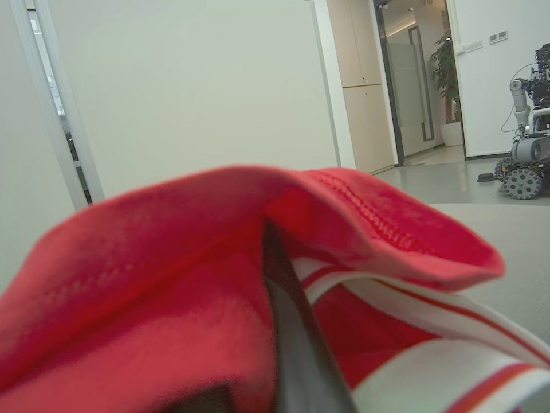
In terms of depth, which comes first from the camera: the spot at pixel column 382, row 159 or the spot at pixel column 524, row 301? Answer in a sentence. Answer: Out of the spot at pixel column 382, row 159 and the spot at pixel column 524, row 301, closest to the camera is the spot at pixel column 524, row 301.
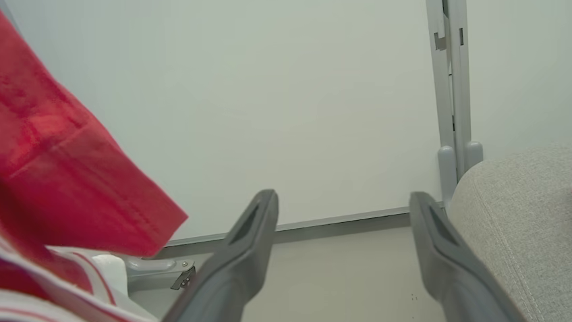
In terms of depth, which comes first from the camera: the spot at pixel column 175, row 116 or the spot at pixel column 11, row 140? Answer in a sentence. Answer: Out of the spot at pixel column 175, row 116 and the spot at pixel column 11, row 140, closest to the camera is the spot at pixel column 11, row 140.
